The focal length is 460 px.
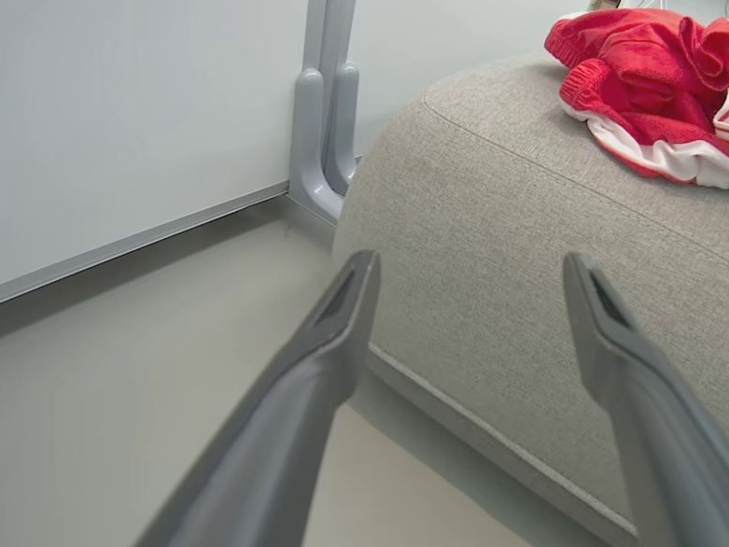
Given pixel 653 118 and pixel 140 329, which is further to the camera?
pixel 140 329

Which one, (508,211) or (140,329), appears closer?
(508,211)

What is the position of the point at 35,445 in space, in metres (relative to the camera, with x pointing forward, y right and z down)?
(0.436, -0.270, 0.142)

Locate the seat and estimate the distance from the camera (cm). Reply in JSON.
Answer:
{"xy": [483, 294], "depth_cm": 31.4}

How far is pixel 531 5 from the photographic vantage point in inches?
35.35

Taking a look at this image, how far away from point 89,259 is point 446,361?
14.87 inches

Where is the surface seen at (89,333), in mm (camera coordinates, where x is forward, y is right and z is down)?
(526, -275, 60)

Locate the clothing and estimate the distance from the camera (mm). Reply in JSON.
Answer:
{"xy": [682, 79], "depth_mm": 245}

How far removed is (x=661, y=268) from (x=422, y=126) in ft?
0.633

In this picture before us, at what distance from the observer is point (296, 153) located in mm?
634

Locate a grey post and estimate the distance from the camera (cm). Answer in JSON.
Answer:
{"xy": [327, 108], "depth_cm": 63.3}

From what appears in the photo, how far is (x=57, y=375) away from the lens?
48.7 cm

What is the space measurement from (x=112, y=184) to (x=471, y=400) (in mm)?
394

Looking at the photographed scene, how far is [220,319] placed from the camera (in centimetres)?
56.2

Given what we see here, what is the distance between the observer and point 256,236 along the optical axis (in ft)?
2.225

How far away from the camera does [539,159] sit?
0.286 meters

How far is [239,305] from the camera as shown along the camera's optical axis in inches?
22.93

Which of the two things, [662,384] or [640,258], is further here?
[640,258]

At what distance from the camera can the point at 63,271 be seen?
49.8cm

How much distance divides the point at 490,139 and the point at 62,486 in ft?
1.419
